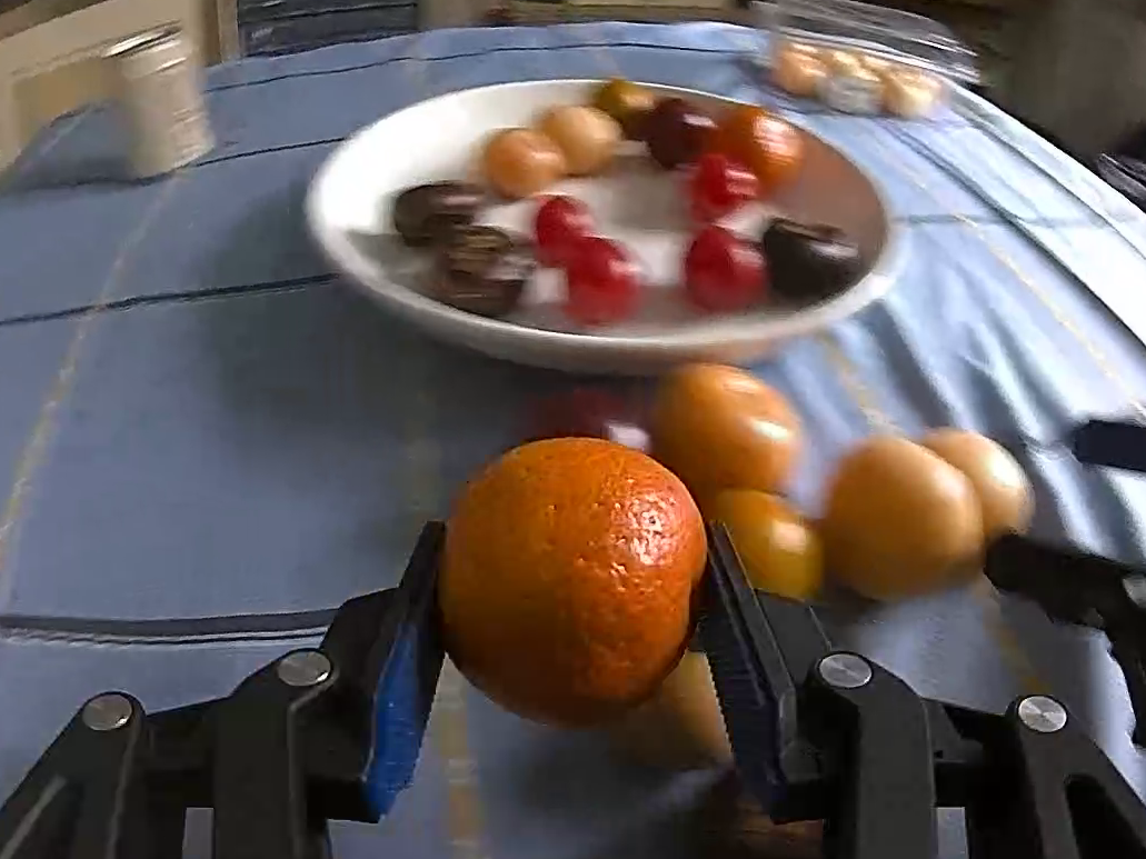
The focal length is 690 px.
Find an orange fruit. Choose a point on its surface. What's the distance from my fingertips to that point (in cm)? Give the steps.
Where the fingertips would meet: at (576, 544), depth ≈ 13.1 cm
Orange fruit: at (570, 570), depth ≈ 9.0 cm
Ahead = object depth - fingertip depth = 9.0 - 13.1 = -4.1 cm
Right of the fingertips ≈ -0.1 cm
Down from the fingertips ≈ -0.7 cm
Straight-line distance = √(ahead² + right² + down²) = √((-4.1)² + (-0.1)² + (-0.7)²) = 4.2 cm
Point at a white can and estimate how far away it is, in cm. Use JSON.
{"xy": [162, 79], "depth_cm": 33.2}
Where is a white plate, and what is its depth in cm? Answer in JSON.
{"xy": [435, 139], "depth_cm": 34.2}
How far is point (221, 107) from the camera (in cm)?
46.1
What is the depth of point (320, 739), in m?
0.065
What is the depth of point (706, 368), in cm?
18.9
